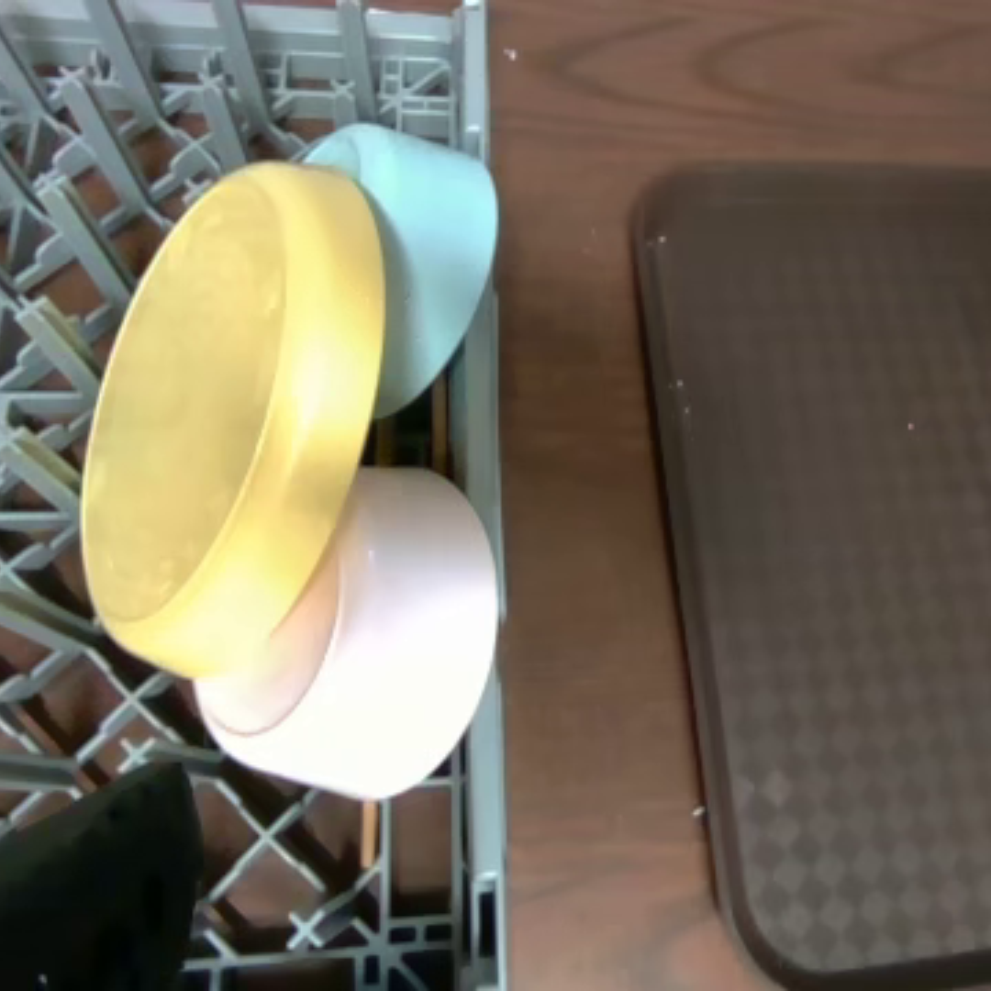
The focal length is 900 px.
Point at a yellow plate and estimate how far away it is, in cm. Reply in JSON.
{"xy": [235, 397], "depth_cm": 26.2}
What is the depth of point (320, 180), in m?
0.278
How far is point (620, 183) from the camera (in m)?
0.486
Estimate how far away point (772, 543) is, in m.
0.424
